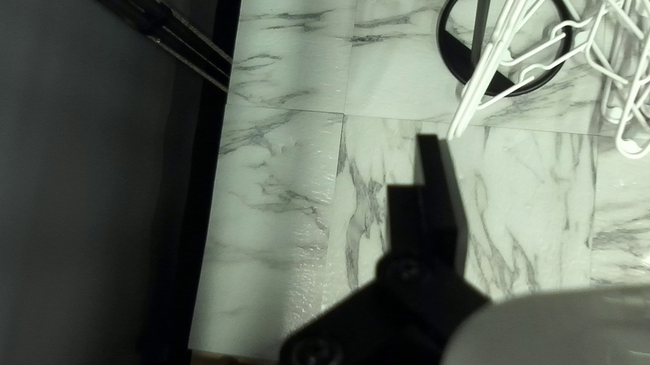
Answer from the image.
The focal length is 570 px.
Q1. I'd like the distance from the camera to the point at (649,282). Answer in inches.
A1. ~25.1 inches.

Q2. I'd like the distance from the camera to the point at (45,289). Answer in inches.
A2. ~24.8 inches.

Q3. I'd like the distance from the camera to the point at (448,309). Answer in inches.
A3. ~3.9 inches.

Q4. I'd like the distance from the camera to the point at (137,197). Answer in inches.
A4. ~31.0 inches.

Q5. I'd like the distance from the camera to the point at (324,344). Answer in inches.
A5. ~3.9 inches.

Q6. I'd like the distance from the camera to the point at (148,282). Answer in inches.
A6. ~32.3 inches.

